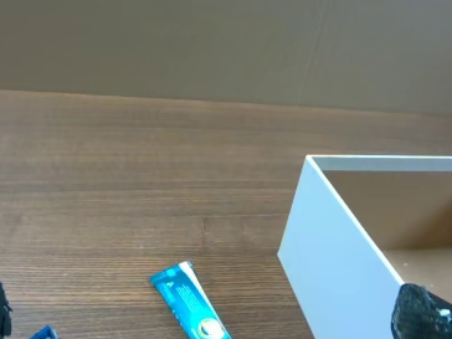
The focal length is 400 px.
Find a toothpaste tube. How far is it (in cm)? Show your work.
Position in the image: (178, 284)
Edge pixels: (190, 338), (220, 321)
Apparent size = √((220 - 190)² + (338 - 321)²) = 34 px
Physical size ≈ 2.3 cm
Distance = focal length × physical size / apparent size = 400 × 2.3 / 34 = 27.1 cm
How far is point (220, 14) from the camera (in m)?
0.56
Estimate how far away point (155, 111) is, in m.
0.57
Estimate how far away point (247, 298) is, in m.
0.31
